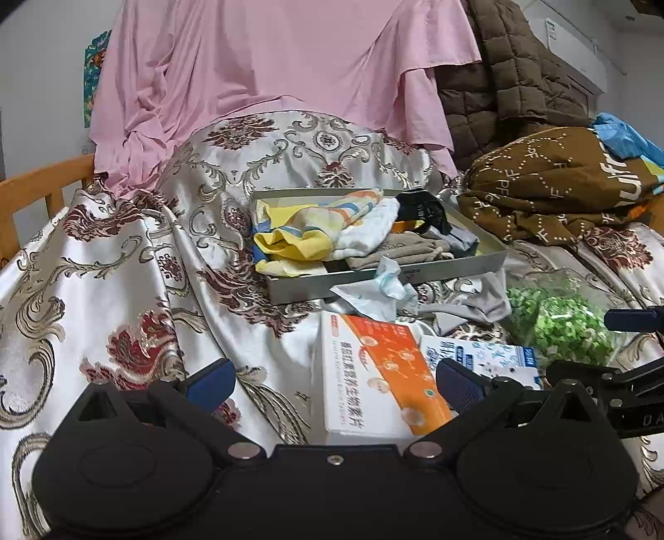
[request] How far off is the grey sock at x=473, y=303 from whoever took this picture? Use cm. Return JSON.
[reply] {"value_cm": 31.4}
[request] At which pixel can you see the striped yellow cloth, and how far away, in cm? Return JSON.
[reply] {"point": [316, 229], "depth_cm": 33.0}
